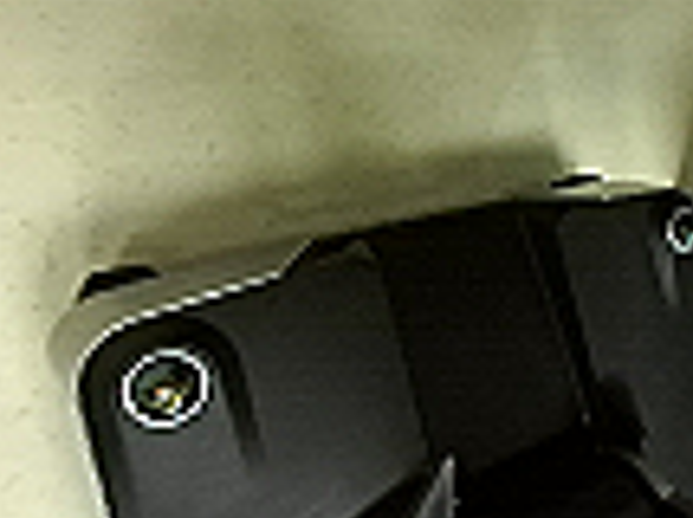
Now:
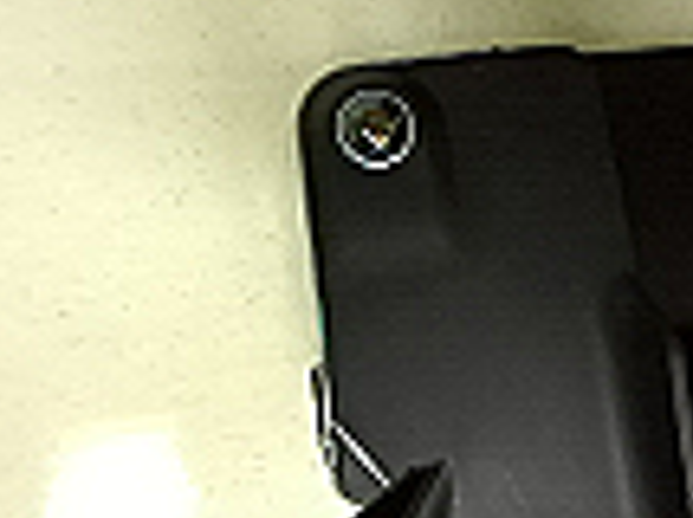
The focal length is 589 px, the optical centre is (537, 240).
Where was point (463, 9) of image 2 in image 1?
[232, 137]
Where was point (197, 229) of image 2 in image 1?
out of view
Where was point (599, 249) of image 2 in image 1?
[396, 443]
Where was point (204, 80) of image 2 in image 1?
out of view
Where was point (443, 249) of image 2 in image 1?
[249, 478]
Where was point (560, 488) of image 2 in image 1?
out of view
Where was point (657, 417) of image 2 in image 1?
out of view
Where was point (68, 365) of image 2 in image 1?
out of view
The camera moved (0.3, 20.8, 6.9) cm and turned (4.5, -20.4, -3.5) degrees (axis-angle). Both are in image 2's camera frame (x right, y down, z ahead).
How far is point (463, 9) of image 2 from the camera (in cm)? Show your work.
Match in image 1: (232, 137)
Lens distortion: small
Without the rotation = (232, 137) rotated by (-4.5, 20.4, 3.5) degrees = (471, 182)
Shift in y = 182 - 9 = 173 px
Pixels from centre = 182 - 240 = -58 px
Depth = (focal length * move down - pixels from centre * move ahead) / shift = (589 * 20.8 - (-58) * 6.9) / 173 = (12251.2 - (-400.2)) / 173 = 12651.4 / 173 = 73.1 cm
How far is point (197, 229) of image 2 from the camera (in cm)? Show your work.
Match in image 1: out of view, so can't triangulate
Depth by eye ≈ 65.4 cm
